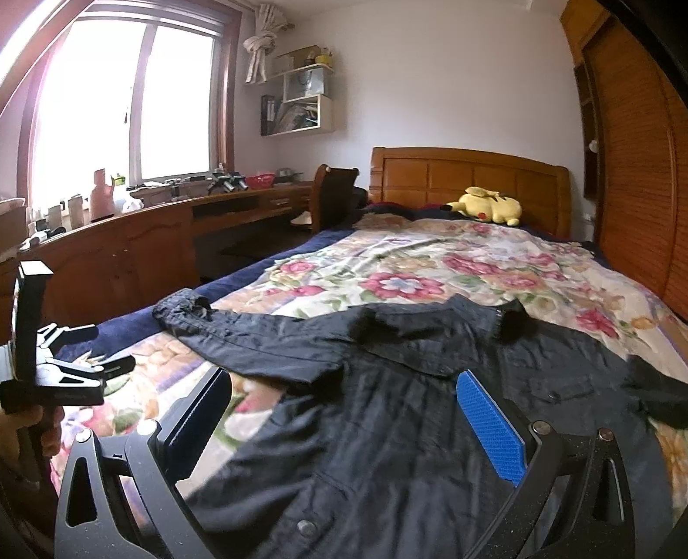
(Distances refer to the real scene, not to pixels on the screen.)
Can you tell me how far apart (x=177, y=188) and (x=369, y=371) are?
4.795ft

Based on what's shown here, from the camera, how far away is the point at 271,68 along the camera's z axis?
1647mm

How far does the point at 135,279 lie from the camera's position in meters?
0.81

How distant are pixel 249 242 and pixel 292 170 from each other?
0.96 metres

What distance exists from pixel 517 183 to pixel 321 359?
171.6 cm

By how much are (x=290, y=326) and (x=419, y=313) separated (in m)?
0.23

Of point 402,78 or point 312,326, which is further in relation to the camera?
point 402,78

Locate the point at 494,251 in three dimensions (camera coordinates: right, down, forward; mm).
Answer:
(644, -126, 1022)

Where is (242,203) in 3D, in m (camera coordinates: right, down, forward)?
(-0.558, -0.427, 1.374)

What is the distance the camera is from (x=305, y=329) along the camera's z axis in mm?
408

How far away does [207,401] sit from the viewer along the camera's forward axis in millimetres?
82

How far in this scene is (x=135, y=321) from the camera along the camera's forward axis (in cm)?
43.7

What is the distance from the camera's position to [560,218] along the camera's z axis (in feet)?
4.23

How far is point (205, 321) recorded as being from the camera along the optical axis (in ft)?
1.44

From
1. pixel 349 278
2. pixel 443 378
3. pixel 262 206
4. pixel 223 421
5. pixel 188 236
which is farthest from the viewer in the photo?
pixel 262 206

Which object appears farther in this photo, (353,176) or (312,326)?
(353,176)

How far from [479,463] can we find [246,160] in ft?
6.89

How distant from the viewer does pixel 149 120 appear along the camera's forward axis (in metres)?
1.05

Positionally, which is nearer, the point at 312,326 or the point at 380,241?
the point at 312,326

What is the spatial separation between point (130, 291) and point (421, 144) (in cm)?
187.6

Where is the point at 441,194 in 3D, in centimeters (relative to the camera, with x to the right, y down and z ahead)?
(62.6, -55.5, 160.0)

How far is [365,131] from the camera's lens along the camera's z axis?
1.77 m

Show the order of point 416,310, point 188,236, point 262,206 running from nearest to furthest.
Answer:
point 416,310 < point 188,236 < point 262,206
